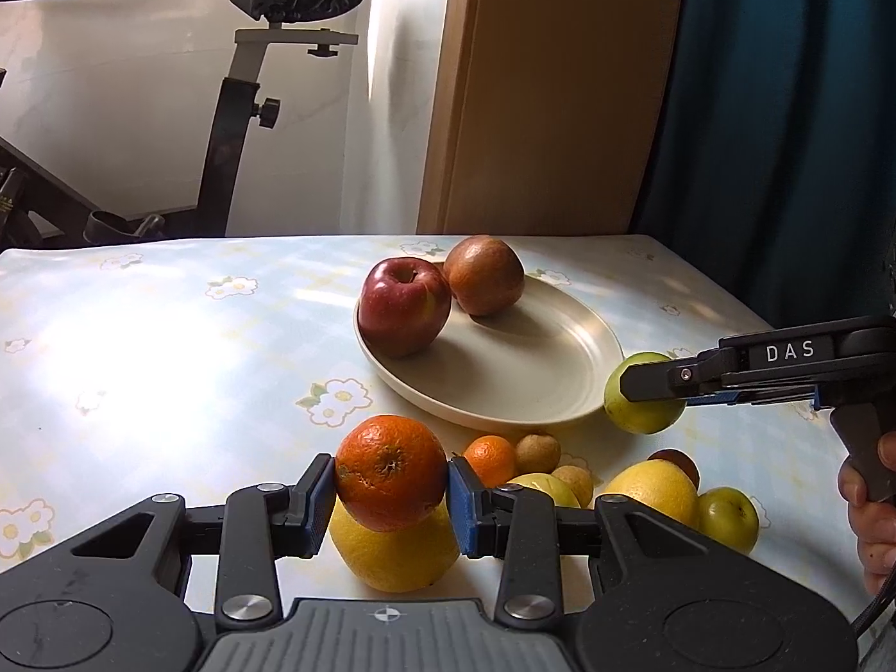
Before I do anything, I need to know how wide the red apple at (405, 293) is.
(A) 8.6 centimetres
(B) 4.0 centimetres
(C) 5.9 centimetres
C
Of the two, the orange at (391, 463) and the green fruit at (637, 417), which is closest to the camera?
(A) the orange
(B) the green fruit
A
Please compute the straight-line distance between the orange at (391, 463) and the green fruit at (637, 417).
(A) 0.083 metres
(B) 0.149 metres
B
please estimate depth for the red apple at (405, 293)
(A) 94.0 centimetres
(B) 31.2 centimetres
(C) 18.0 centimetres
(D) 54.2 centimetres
B
